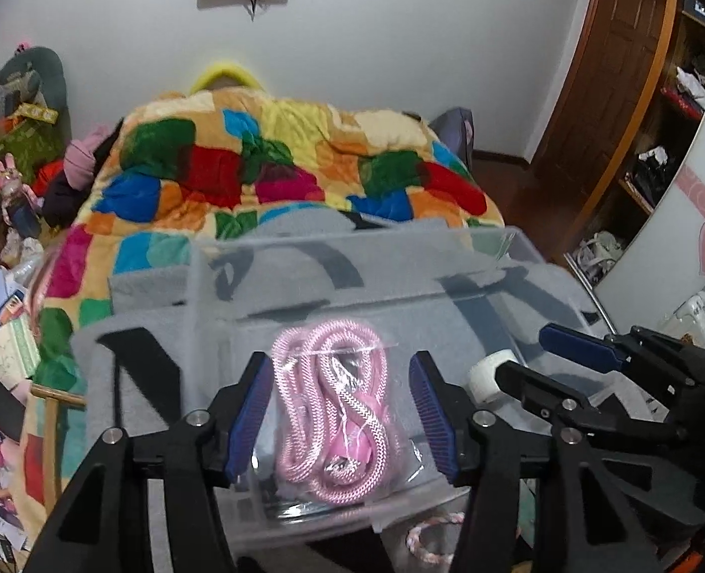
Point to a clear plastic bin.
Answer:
(222, 278)

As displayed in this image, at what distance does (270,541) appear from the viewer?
127mm

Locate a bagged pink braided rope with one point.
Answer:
(337,409)

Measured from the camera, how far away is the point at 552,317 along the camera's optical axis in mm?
280

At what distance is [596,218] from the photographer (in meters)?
1.133

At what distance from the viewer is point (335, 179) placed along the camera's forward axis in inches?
26.37

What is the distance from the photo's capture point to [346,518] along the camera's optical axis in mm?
143

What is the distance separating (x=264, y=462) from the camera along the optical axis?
158 millimetres

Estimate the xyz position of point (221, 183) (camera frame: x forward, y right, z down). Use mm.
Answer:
(544, -257, -203)

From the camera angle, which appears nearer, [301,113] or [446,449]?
[446,449]

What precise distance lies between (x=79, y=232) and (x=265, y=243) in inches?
17.56

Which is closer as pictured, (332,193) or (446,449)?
(446,449)

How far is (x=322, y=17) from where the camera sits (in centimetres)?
102.9

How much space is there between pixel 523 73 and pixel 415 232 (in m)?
2.169

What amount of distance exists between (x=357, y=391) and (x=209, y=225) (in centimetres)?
44.4

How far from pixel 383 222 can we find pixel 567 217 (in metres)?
1.946

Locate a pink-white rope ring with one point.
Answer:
[425,539]

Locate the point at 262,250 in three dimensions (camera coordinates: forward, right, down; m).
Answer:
(0.179, -0.054, -0.021)

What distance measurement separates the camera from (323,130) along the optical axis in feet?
2.228

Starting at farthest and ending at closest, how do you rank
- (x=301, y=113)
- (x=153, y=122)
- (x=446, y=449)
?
1. (x=301, y=113)
2. (x=153, y=122)
3. (x=446, y=449)

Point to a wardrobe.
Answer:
[664,157]

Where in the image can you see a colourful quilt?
[292,167]
